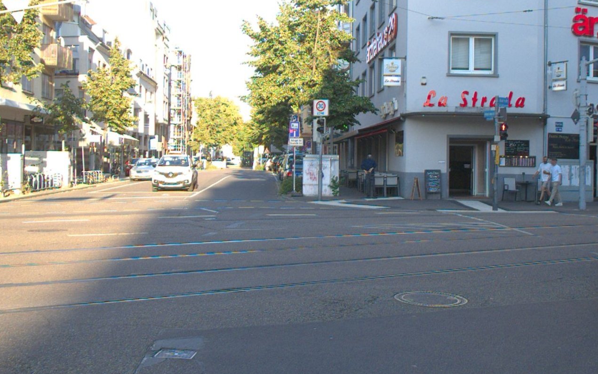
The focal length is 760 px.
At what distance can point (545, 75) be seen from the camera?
3027 centimetres

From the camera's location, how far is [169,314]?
23.6 ft

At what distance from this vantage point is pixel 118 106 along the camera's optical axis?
157 ft

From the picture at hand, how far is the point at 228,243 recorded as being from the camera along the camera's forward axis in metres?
13.5

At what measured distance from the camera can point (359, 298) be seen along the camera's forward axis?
8.11 meters

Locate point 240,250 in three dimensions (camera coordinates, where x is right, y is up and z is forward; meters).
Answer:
(-0.94, -0.97, 12.22)

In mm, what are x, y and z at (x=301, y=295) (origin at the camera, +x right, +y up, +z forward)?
(24, -1118, 8325)

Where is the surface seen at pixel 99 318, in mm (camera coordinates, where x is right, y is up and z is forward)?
(-1816, -1138, 6991)

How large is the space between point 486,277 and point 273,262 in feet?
9.94

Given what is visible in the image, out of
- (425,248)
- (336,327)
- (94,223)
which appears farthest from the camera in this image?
(94,223)

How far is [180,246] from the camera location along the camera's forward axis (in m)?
12.9

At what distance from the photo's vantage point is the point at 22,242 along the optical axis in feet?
42.6

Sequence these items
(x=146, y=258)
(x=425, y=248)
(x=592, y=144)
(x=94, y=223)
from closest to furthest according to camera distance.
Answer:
(x=146, y=258) → (x=425, y=248) → (x=94, y=223) → (x=592, y=144)

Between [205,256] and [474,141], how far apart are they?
22.8m

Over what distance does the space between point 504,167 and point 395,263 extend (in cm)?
2049

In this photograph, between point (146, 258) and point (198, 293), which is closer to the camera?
point (198, 293)

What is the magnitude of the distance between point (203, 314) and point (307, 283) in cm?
216

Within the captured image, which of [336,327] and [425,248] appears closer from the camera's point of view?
[336,327]

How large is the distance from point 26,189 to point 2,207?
20.5 feet

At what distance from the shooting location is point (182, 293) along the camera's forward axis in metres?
8.32

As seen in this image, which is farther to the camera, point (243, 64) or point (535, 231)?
point (243, 64)

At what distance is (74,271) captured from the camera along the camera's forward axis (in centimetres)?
984

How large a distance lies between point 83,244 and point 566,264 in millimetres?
7758
